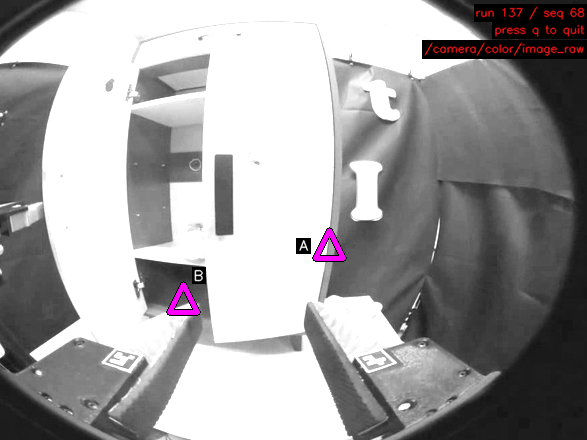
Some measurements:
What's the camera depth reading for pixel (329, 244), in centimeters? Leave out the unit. 40.9
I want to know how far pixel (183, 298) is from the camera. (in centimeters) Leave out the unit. 57.7
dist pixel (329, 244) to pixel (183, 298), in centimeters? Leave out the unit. 49.5
